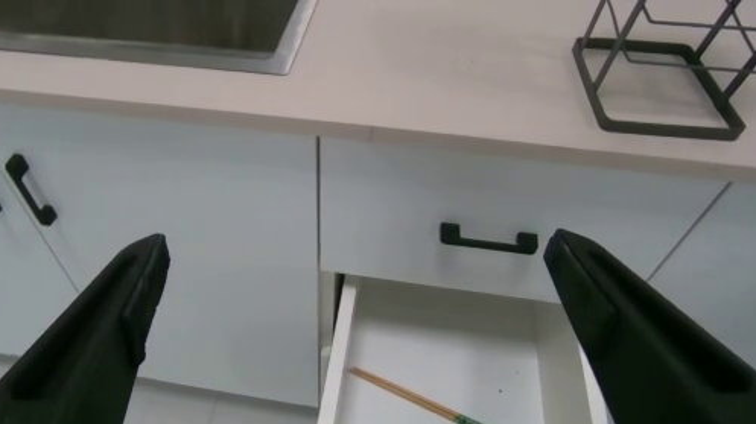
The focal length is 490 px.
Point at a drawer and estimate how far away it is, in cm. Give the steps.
Location: (396, 189)
Edges: (321, 207), (674, 246)
Size in the image = sqrt((674 - 321)^2 + (246 - 207)^2) = 355 px
Actual size: about 37.3 cm
Distance from the camera = focal length * actual size / size in the image = 490 * 37.3 / 355 = 51.5 cm
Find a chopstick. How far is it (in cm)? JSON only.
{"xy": [390, 386], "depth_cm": 71.5}
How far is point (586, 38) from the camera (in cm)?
52.3
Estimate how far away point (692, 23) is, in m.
0.600
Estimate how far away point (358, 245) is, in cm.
58.3
